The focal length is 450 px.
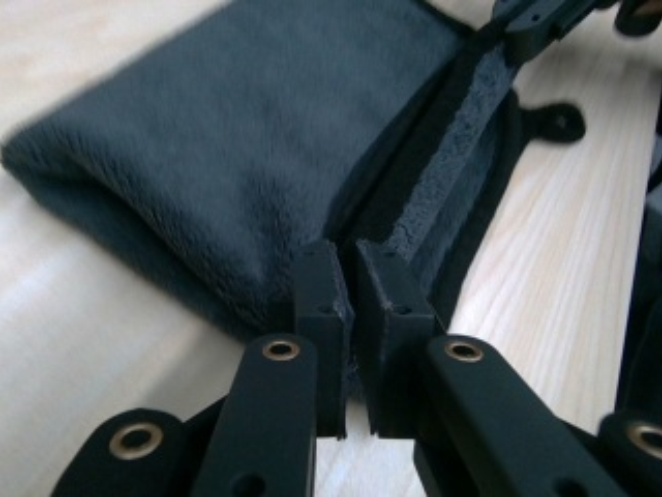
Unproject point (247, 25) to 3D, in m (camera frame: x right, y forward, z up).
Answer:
(-0.038, 0.200, 0.100)

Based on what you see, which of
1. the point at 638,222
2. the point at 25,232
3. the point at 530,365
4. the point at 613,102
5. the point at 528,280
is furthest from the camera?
the point at 613,102

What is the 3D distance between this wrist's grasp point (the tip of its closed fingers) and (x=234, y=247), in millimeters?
36

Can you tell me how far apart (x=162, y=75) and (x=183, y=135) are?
0.032 m

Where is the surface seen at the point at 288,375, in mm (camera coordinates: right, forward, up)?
(-6, 65, -18)

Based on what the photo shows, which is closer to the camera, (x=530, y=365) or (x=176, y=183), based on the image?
(x=176, y=183)

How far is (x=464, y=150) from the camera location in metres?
0.185

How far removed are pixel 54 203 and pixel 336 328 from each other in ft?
0.358

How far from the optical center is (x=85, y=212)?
13.8 centimetres

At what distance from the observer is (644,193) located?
248 mm

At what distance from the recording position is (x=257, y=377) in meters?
0.064

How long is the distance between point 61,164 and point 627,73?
0.349 metres

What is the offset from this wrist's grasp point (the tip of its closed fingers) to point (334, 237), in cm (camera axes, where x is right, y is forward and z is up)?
(-0.2, 4.4, 1.2)

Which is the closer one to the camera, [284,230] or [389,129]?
[284,230]

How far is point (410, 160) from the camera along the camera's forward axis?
0.568 feet

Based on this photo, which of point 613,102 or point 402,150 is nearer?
point 402,150

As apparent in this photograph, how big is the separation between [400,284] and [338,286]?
0.47 inches

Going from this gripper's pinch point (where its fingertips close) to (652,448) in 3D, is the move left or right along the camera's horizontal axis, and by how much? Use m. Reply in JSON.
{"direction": "right", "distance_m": 0.037}

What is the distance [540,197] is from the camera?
219 millimetres

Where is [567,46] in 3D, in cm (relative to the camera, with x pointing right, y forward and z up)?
(15.7, 30.7, 13.5)

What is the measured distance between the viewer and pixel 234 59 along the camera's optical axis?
187mm

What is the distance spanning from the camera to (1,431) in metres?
0.107

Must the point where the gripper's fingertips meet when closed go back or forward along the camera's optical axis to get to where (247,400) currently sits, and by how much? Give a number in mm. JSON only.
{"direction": "back", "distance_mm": 54}

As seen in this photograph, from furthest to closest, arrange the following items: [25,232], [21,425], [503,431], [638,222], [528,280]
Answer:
[638,222] → [528,280] → [25,232] → [21,425] → [503,431]

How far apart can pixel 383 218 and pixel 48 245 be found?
10.6 cm

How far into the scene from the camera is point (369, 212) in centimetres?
15.5
